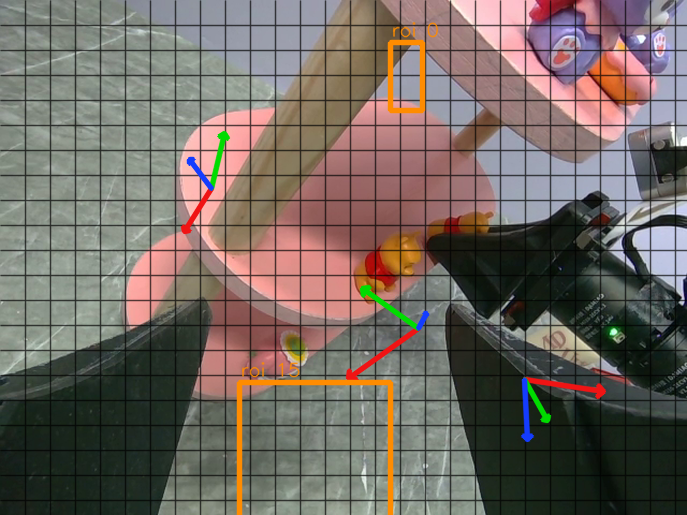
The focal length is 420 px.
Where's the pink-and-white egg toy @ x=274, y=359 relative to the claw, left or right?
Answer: Left
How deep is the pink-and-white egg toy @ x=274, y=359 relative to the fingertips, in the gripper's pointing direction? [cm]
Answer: Roughly 7.6 cm
